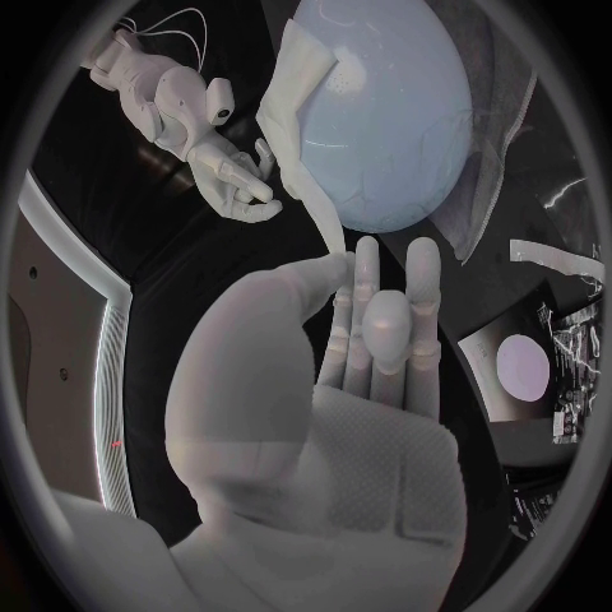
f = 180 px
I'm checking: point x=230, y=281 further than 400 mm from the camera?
yes
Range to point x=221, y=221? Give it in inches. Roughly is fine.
37 in
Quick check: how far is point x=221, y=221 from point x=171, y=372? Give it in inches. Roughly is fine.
29 in
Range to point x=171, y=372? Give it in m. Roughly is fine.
0.73 m
